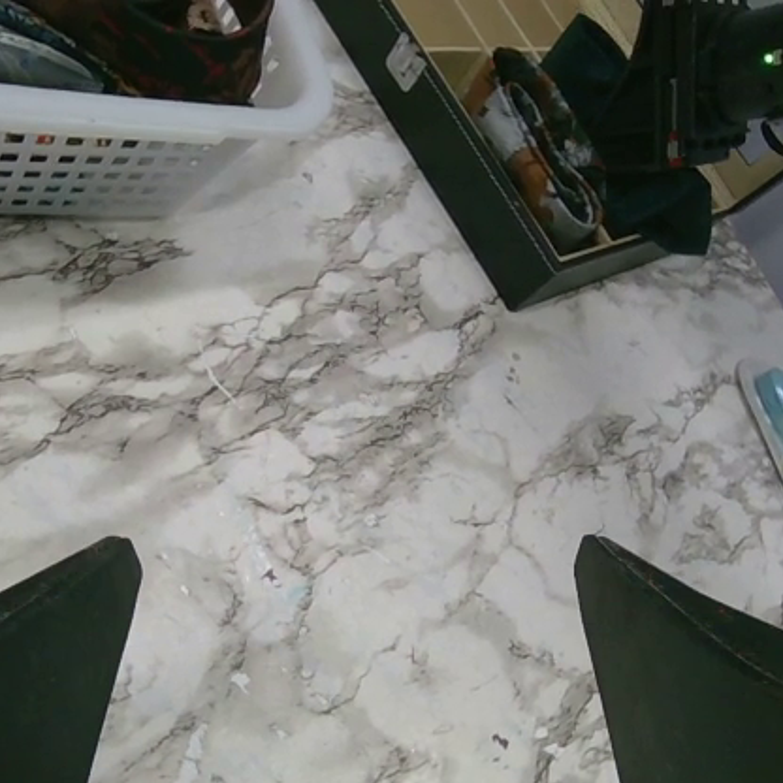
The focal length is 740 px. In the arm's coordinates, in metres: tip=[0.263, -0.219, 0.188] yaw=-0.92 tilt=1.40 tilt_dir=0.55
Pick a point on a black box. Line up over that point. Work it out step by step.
Black box: at (418, 51)
Spot straight below the gripper: (152, 702)
Gap right in the image ≈ 0.091 m
Gap up in the image ≈ 0.390 m
Image right, in the arm's axes = (cos(yaw), sin(yaw)) = (cos(-0.92), sin(-0.92)) = (0.606, -0.796)
Image up, in the arm's axes = (-sin(yaw), cos(yaw)) = (0.796, 0.606)
Move = gap right × image right + gap up × image up = 0.091 × (0.606, -0.796) + 0.390 × (0.796, 0.606) = (0.366, 0.164) m
New position = tip + move = (0.263, -0.219) + (0.366, 0.164) = (0.629, -0.055) m
Length of the move = √(0.366² + 0.164²) = 0.401 m
Lined up before moving (within 0.02 m)? 0.401 ≥ 0.02, so no
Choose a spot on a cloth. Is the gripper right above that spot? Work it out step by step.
Cloth: at (516, 104)
Spot straight below the gripper: (152, 702)
Gap right in the image ≈ 0.149 m
Gap up in the image ≈ 0.356 m
Image right, in the arm's axes = (cos(yaw), sin(yaw)) = (cos(-0.92), sin(-0.92)) = (0.606, -0.796)
Image up, in the arm's axes = (-sin(yaw), cos(yaw)) = (0.796, 0.606)
Move = gap right × image right + gap up × image up = 0.149 × (0.606, -0.796) + 0.356 × (0.796, 0.606) = (0.374, 0.097) m
New position = tip + move = (0.263, -0.219) + (0.374, 0.097) = (0.637, -0.122) m
Length of the move = √(0.374² + 0.097²) = 0.386 m
Lined up (within 0.02 m)? 0.386 ≥ 0.02, so no
